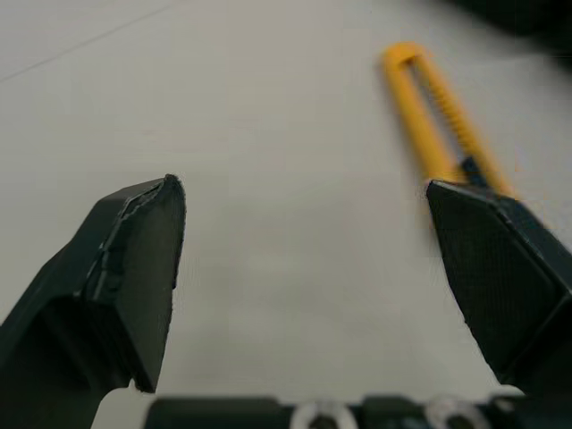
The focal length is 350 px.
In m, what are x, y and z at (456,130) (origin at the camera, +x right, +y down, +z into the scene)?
(0.093, -0.046, 0.192)

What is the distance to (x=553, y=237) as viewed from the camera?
0.204ft

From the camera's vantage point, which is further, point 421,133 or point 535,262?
point 421,133

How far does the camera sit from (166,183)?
0.085 m

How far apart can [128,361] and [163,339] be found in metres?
0.013

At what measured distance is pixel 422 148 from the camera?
0.183 metres

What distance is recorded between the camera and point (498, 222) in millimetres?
67

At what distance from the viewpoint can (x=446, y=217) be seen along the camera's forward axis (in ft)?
0.287

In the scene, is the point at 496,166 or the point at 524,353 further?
the point at 496,166

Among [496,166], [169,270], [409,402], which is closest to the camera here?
[409,402]

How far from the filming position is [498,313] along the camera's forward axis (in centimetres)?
6.8

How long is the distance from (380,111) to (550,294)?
17.4cm

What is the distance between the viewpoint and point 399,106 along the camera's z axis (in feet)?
0.689

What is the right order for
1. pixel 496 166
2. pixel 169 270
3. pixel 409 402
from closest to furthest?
pixel 409 402 < pixel 169 270 < pixel 496 166

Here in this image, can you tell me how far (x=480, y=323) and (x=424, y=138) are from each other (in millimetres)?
133

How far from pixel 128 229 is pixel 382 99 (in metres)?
0.194

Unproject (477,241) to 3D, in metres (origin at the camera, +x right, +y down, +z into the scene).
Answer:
(0.040, 0.006, 0.073)

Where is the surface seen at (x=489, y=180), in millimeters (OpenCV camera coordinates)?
(96, -16, 165)

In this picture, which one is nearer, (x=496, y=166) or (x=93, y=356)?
(x=93, y=356)

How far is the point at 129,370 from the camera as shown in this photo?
6.4cm

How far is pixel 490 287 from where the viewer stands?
0.070 meters
